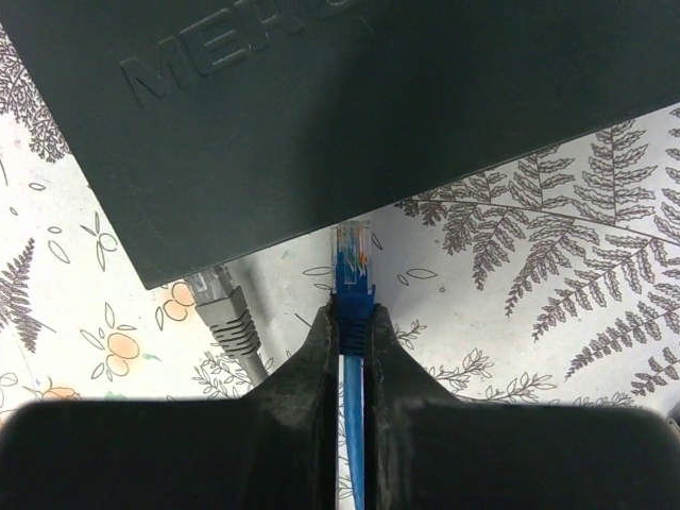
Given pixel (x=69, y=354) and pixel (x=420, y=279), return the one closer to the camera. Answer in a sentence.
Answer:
I'd say pixel (x=420, y=279).
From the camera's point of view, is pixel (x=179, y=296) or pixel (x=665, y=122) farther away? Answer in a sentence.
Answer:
It's pixel (x=179, y=296).
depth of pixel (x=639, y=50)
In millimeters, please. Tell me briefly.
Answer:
Maybe 93mm.
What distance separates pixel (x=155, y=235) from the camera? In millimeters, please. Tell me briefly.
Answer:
Around 127mm.
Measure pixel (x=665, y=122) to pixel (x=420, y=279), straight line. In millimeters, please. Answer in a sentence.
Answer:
It comes to 80mm.
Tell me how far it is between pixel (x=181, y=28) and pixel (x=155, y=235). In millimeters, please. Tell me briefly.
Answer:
53mm or so.
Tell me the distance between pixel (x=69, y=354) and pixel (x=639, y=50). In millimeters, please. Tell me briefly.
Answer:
Roughly 207mm in a straight line.
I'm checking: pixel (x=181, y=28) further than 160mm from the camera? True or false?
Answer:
false
